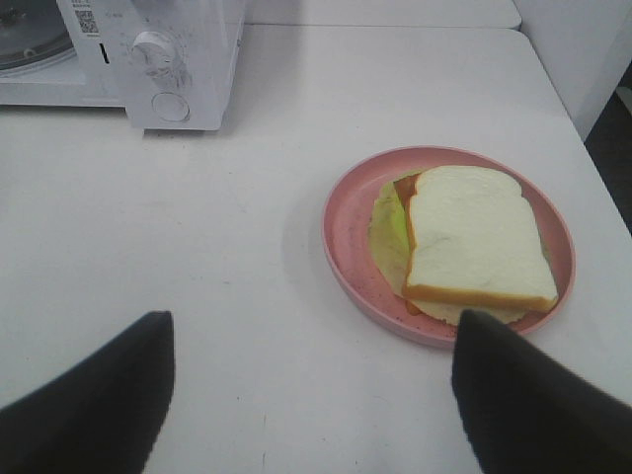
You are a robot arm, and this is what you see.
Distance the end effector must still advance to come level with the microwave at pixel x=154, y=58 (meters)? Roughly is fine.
Something like 0.36 meters.
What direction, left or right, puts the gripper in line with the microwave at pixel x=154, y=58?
Left, that's it.
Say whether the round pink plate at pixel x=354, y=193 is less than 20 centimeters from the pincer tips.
No.
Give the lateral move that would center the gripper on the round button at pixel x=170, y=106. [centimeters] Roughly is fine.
It comes to 14 centimeters left.
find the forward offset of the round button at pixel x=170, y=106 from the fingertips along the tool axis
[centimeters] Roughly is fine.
41 centimeters ahead.
